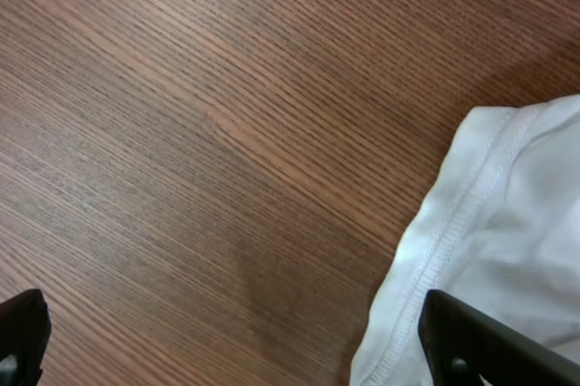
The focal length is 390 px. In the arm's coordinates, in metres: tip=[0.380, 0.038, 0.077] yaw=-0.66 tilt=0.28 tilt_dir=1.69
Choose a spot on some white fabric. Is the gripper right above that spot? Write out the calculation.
White fabric: at (510, 239)
Going straight down, the gripper lands at: (273, 199)
Gap right in the picture ≈ 0.100 m
Gap up in the picture ≈ -0.010 m
Picture right, in the arm's axes = (cos(yaw), sin(yaw)) = (cos(-0.66), sin(-0.66)) = (0.790, -0.613)
Picture up, in the arm's axes = (-sin(yaw), cos(yaw)) = (0.613, 0.790)
Move = gap right × picture right + gap up × picture up = 0.100 × (0.790, -0.613) + (-0.010) × (0.613, 0.790) = (0.073, -0.069) m
New position = tip + move = (0.380, 0.038) + (0.073, -0.069) = (0.453, -0.031) m
Distance to move = √(0.073² + (-0.069)²) = 0.100 m
Lined up (within 0.02 m)? 0.100 ≥ 0.02, so no
